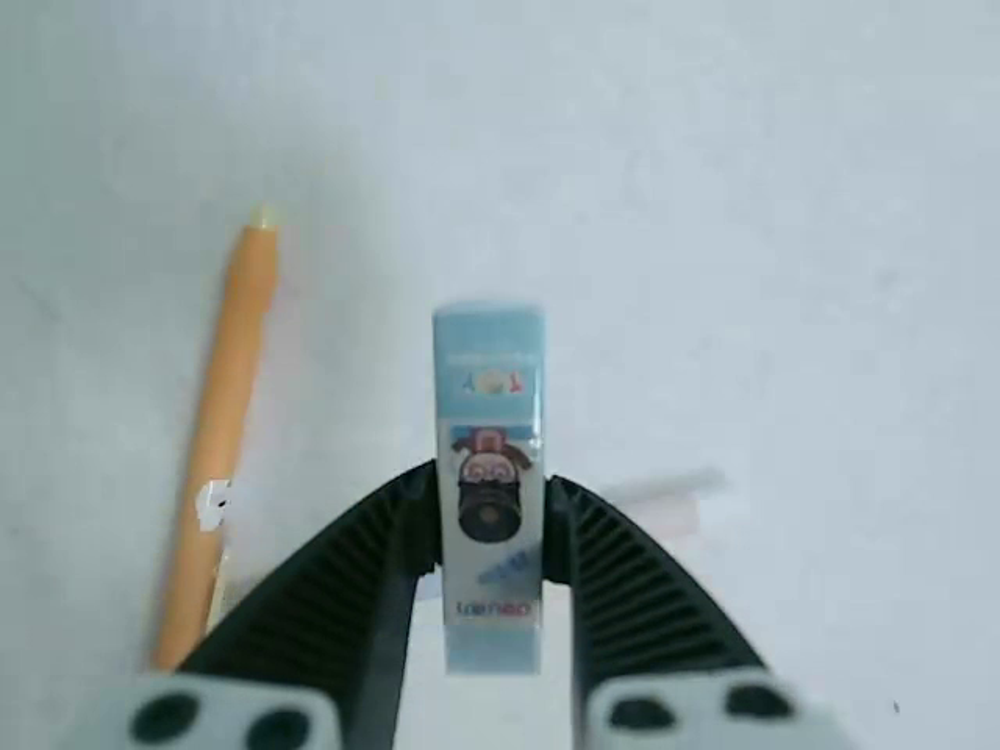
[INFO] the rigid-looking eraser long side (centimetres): 6.9
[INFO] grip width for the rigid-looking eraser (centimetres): 1.9
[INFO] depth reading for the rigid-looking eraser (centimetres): 12.2
